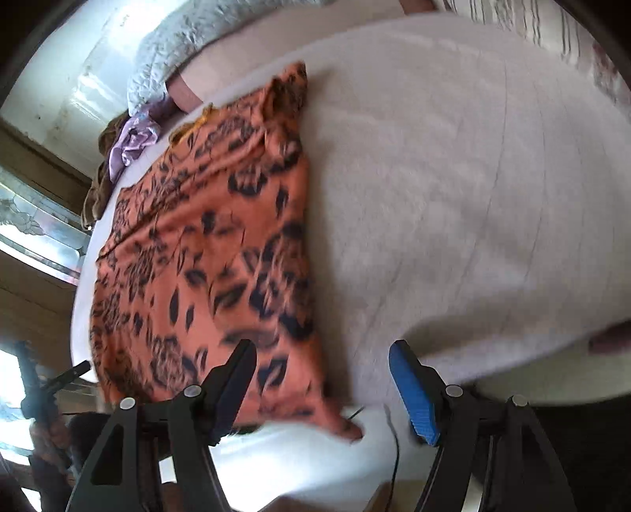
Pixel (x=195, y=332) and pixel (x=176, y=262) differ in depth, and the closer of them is pixel (x=195, y=332).
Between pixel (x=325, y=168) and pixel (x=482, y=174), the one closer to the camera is pixel (x=482, y=174).
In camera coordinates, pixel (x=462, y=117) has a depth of 6.0 inches.
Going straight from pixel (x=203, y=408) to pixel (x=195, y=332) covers 4.8 inches.
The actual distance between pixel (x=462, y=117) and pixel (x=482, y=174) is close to 2.6 inches.
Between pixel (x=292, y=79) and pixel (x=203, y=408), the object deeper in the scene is pixel (x=292, y=79).
